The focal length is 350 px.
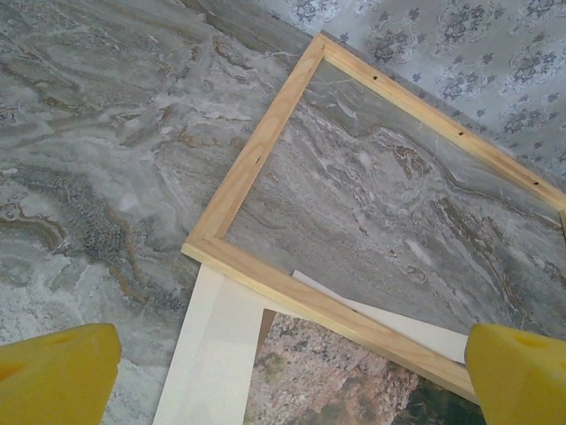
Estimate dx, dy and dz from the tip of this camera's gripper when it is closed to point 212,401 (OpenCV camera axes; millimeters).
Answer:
(-45, 76, 111)

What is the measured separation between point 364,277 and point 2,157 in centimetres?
27.6

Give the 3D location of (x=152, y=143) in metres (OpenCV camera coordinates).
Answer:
(-0.107, -0.055, 0.274)

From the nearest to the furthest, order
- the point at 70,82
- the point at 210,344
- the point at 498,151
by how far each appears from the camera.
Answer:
1. the point at 210,344
2. the point at 70,82
3. the point at 498,151

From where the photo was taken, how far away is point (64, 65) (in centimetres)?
27.7

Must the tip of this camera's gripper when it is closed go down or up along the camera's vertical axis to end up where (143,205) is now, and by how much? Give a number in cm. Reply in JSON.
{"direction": "up", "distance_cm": 4.0}

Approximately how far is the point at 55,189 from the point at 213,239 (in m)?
0.109

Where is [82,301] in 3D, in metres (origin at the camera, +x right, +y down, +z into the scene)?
(-0.121, 0.052, 0.203)

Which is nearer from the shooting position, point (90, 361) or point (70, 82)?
point (90, 361)

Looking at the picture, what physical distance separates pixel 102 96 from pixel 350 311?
0.857 feet

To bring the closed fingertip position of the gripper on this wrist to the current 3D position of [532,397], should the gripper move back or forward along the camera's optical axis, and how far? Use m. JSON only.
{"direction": "back", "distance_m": 0.024}

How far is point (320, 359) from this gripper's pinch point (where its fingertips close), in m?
0.165

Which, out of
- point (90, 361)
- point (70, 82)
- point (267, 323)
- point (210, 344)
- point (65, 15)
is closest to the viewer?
point (90, 361)

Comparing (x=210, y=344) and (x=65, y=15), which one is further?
(x=65, y=15)

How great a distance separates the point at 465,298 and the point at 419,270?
5.6cm

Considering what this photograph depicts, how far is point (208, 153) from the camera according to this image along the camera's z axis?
0.291 m

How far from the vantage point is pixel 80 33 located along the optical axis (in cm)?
30.0

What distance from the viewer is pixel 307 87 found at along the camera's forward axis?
393mm

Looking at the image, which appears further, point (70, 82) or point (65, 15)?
point (65, 15)

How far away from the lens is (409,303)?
0.981 feet

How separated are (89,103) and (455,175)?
395mm

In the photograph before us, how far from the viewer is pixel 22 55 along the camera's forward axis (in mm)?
266

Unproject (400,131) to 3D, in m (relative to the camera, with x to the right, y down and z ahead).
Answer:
(0.138, -0.100, 0.424)

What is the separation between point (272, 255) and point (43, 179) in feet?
0.542

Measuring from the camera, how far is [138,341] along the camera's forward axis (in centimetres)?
20.4

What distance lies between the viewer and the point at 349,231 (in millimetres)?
311

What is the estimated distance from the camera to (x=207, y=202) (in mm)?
269
